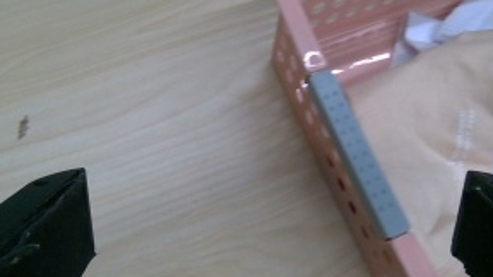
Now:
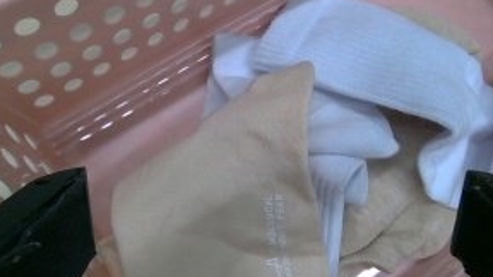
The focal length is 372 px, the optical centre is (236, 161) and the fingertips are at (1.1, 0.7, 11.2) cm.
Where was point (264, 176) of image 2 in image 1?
[463, 95]
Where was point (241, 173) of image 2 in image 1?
[445, 91]
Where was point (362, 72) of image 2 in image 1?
out of view
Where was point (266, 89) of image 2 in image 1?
[471, 38]
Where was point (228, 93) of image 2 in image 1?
[419, 50]
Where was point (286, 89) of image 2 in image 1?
[488, 39]
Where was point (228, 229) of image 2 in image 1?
[427, 130]
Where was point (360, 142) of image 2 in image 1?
out of view
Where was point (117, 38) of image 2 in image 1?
out of view
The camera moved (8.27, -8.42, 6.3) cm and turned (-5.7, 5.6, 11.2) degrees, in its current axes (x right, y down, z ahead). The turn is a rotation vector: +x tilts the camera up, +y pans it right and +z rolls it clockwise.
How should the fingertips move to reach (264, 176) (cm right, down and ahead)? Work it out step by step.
Match in image 1: (463, 95)
Lens distortion: small
With the camera's turn undone = (463, 95) rotated by (5.7, -5.6, -11.2) degrees = (402, 22)
Disparity in y = 22 - 176 = -154 px
Pixels from centre = 22 - 161 = -139 px
Depth = (focal length · move down - pixels from centre · move ahead) / disparity = (372 · (-8.42) - (-139) · 6.3) / (-154) = (-3132.24 - (-875.7)) / (-154) = -2256.54 / (-154) = 14.7 cm
Right of the camera = (x - centre x) · depth / focal length = (264 - 236) · 14.7 / 372 = 1.1 cm
Down from the camera = (y - centre y) · depth / focal length = (176 - 161) · 14.7 / 372 = 0.6 cm
Offset = (right, down, depth) - fingertips = (1.1, 0.6, 14.7) - (1.1, 0.7, 11.2) = (0.0, -0.1, 3.5) cm
Between the fingers? no
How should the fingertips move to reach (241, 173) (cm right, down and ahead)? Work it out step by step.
Match in image 1: (445, 91)
Lens distortion: small
With the camera's turn undone = (445, 91) rotated by (5.7, -5.6, -11.2) degrees = (384, 21)
Disparity in y = 21 - 173 = -152 px
Pixels from centre = 21 - 161 = -140 px
Depth = (focal length · move down - pixels from centre · move ahead) / disparity = (372 · (-8.42) - (-140) · 6.3) / (-152) = (-3132.24 - (-882)) / (-152) = -2250.24 / (-152) = 14.8 cm
Right of the camera = (x - centre x) · depth / focal length = (241 - 236) · 14.8 / 372 = 0.2 cm
Down from the camera = (y - centre y) · depth / focal length = (173 - 161) · 14.8 / 372 = 0.5 cm
Offset = (right, down, depth) - fingertips = (0.2, 0.5, 14.8) - (1.1, 0.7, 11.2) = (-0.9, -0.2, 3.6) cm
Between the fingers? no
